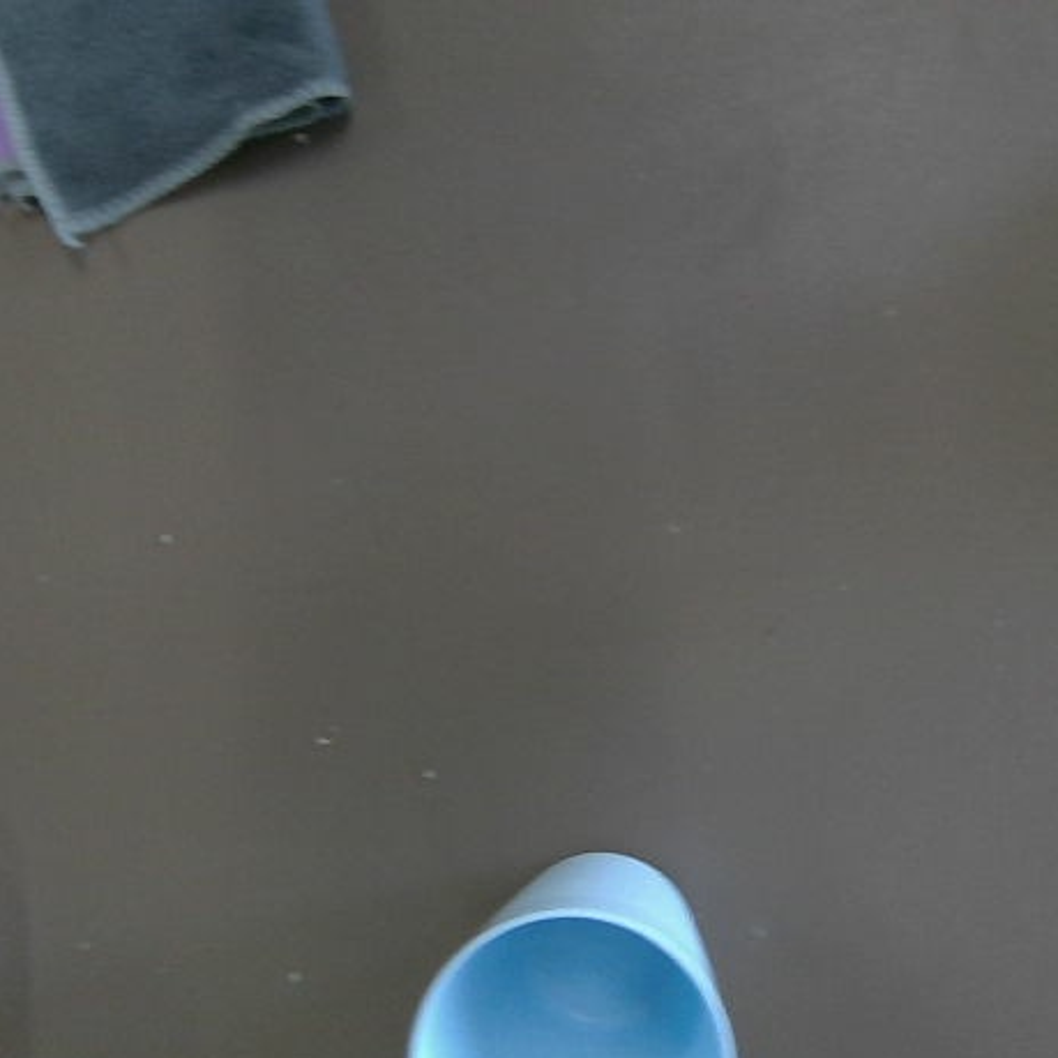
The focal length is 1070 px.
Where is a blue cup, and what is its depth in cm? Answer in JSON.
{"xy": [579, 1001], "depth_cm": 33.1}
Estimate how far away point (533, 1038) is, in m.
0.32
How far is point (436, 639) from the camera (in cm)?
33.8
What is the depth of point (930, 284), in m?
0.32
